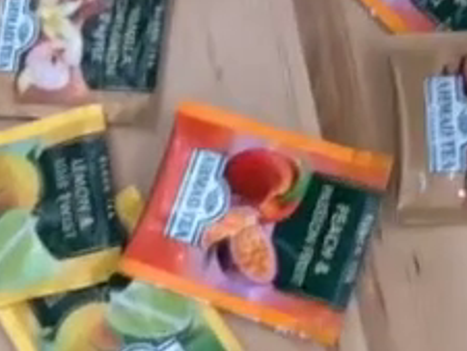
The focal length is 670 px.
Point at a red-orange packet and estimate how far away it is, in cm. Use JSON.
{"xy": [254, 227], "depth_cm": 22.6}
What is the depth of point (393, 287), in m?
0.218
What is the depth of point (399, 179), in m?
0.224
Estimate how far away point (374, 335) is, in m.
0.217
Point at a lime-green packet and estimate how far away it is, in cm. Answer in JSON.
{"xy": [121, 343], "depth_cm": 22.5}
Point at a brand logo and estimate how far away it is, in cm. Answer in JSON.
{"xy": [453, 113], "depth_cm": 22.3}
